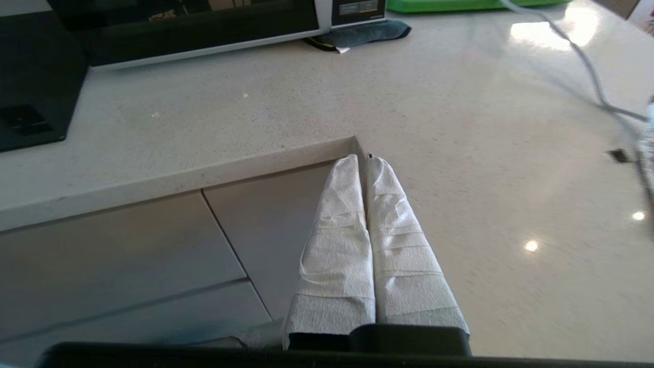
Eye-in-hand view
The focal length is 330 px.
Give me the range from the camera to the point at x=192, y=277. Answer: About 0.625 meters.
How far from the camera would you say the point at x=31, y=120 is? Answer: About 0.472 meters.
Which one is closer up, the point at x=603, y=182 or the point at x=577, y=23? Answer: The point at x=603, y=182.
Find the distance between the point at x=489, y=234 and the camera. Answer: About 0.344 meters.
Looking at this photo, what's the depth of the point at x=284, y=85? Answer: About 0.509 meters.
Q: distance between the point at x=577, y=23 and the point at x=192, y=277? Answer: About 0.856 meters.
